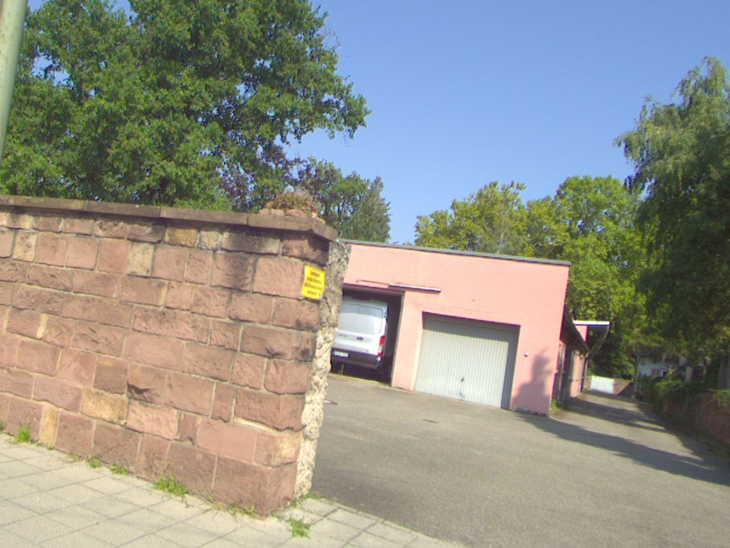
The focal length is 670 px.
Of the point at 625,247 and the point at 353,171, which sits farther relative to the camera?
the point at 625,247

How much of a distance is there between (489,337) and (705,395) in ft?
34.1

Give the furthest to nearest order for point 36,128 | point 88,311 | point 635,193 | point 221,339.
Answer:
1. point 635,193
2. point 36,128
3. point 88,311
4. point 221,339

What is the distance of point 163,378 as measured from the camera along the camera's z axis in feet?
15.6

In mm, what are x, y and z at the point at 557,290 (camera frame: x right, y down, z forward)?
(5100, 437, 19159)

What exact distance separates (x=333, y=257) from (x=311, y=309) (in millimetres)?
494

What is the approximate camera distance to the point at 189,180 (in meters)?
24.3

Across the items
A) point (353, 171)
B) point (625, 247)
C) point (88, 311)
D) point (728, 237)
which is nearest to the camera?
point (88, 311)

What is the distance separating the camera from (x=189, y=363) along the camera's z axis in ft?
15.4

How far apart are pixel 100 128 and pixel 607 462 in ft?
61.5

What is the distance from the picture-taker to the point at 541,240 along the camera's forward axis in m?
80.4

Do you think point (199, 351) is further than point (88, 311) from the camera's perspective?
No

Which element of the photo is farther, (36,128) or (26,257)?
(36,128)

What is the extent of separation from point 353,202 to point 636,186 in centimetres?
3222

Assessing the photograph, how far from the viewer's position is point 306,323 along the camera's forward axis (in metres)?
4.60

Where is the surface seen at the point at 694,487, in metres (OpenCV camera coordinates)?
(4.57, 2.90, 10.16)

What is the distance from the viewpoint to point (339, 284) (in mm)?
5212

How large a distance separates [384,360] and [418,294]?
2.41 m

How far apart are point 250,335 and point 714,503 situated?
6.96 metres

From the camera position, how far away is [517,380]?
19145mm

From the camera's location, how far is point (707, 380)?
27203 mm

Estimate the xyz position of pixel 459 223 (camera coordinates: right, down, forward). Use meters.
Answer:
(10.84, -5.66, 81.94)

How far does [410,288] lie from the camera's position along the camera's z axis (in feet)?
66.9
